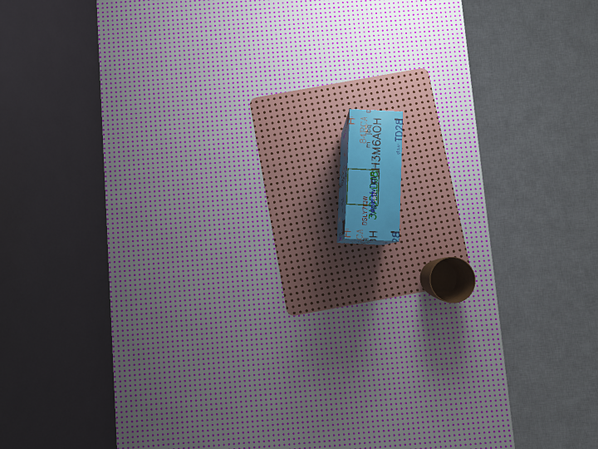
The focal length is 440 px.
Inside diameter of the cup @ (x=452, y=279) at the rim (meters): 0.082
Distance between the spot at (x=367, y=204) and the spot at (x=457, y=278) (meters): 0.278
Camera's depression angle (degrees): 85
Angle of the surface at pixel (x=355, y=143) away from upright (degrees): 90
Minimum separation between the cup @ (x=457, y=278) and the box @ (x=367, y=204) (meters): 0.088
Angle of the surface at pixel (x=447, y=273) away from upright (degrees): 90
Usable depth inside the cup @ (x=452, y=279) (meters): 0.080
